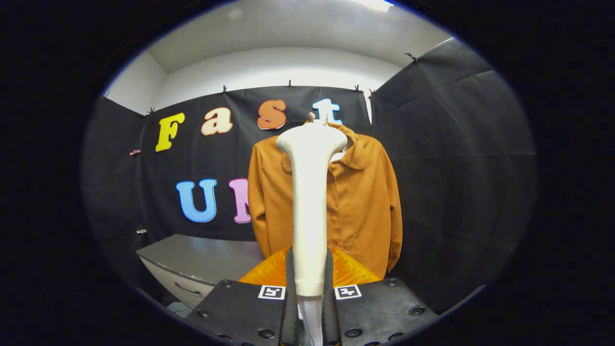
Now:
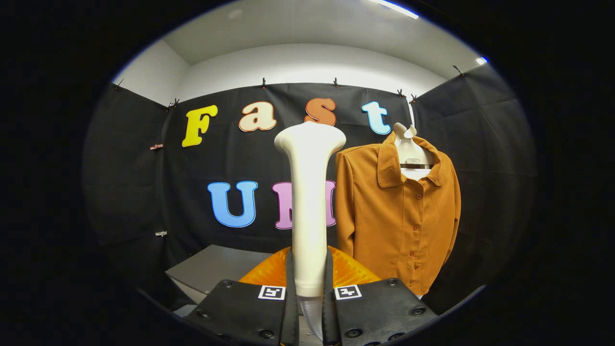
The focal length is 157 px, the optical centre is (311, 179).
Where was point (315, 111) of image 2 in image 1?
[267, 112]
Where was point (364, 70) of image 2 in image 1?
[322, 69]
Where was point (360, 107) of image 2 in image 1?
[311, 105]
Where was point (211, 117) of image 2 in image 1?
[179, 124]
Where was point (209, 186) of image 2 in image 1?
[177, 185]
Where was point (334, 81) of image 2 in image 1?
[289, 83]
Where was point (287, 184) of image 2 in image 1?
[242, 180]
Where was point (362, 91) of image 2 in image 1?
[315, 90]
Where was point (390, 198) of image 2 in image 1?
hidden
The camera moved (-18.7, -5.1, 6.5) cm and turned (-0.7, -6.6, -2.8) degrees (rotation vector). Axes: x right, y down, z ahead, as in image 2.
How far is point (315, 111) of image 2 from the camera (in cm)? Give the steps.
In image 1: (267, 112)
Lens distortion: too large to triangulate
Depth by eye ≈ 90.6 cm
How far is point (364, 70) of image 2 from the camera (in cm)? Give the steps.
In image 1: (322, 69)
Lens distortion: too large to triangulate
Depth by eye ≈ 98.9 cm
